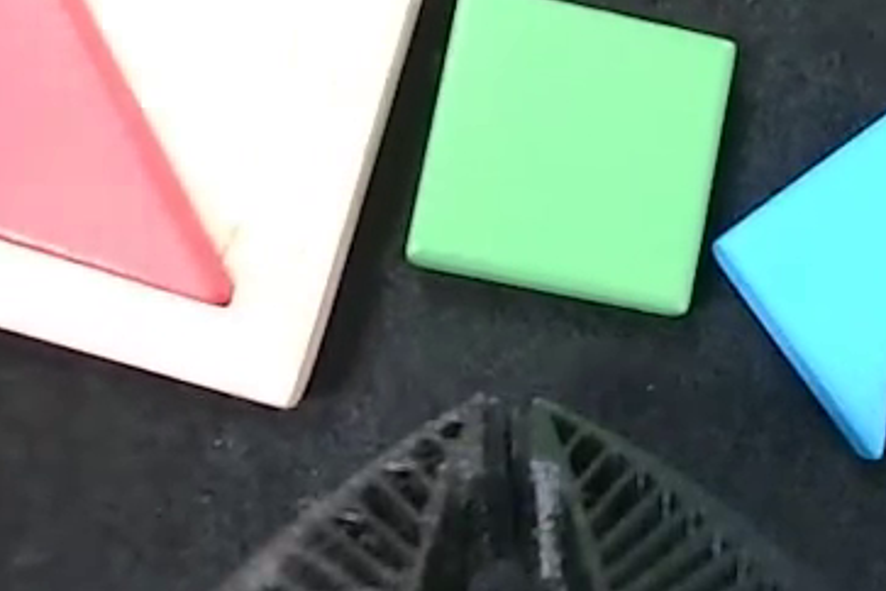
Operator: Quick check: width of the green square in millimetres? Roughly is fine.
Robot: 36 mm.
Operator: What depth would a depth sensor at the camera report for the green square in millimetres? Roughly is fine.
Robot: 143 mm.
